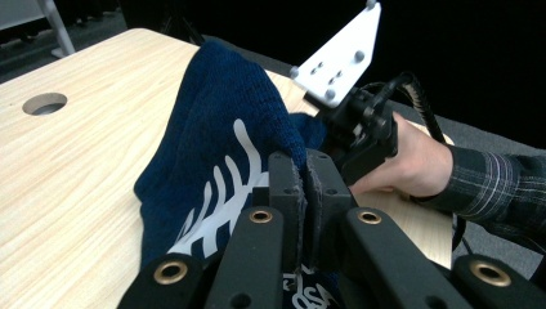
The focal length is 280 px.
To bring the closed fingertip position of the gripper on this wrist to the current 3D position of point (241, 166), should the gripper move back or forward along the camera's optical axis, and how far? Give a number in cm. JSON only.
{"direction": "forward", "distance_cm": 3.8}

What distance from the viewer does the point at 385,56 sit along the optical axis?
1.291 metres

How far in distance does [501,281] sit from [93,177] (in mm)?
341

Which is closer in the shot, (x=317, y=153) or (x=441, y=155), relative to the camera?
(x=317, y=153)

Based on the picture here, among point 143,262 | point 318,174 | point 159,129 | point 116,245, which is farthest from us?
point 159,129

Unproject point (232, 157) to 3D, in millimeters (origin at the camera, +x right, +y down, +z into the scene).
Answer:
(-23, 2, 158)

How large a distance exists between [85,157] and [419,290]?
35.7 centimetres

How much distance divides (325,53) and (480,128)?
1.502 meters

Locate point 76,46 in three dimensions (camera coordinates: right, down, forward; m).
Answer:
(-1.234, -0.677, 1.741)

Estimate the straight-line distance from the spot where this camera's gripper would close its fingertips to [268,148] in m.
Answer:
0.019

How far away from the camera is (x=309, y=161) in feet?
0.335

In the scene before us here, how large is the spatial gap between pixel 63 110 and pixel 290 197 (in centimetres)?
40.5

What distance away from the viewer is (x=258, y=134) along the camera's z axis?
5.09 inches

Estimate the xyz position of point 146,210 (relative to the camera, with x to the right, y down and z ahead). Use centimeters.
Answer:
(-11.1, 4.9, 24.5)

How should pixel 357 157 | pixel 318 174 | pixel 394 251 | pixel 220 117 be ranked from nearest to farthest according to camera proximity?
pixel 394 251 < pixel 318 174 < pixel 220 117 < pixel 357 157

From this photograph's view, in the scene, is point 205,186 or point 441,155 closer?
point 205,186

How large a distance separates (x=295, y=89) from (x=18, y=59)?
1.907m

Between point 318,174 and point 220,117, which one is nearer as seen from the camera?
point 318,174

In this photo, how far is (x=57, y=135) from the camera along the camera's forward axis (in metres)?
0.333

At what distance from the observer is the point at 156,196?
23.6 centimetres

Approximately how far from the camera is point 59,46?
5.578 feet

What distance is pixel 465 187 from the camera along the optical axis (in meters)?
0.269

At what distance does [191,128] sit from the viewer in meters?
0.176

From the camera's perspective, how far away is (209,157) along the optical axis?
0.172 meters

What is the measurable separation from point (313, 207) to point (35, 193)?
0.317 metres

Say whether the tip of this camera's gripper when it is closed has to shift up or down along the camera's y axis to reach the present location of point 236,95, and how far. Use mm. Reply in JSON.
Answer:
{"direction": "up", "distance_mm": 37}

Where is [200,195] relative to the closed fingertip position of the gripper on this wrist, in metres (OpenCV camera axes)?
(-0.059, 0.020, 0.075)
